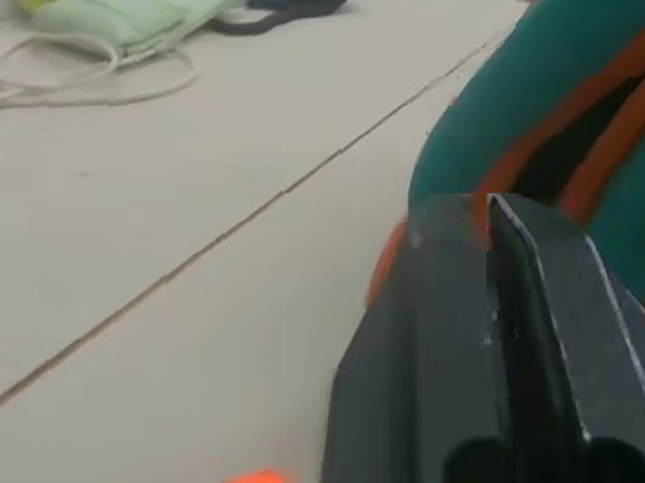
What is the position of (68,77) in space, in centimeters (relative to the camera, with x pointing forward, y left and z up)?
(55.1, 19.0, 12.5)

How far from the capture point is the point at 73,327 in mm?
349

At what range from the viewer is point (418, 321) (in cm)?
6.7

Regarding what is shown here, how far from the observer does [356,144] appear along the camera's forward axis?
1.653 feet

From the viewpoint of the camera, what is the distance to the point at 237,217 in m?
0.42

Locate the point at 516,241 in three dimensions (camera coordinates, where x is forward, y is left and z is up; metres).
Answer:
(0.076, -0.021, 0.000)

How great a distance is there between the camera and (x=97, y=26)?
628 millimetres

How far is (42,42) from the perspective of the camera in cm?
60.8

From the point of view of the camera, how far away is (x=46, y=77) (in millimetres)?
550

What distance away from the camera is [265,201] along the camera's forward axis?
440mm

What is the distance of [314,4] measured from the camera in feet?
2.40
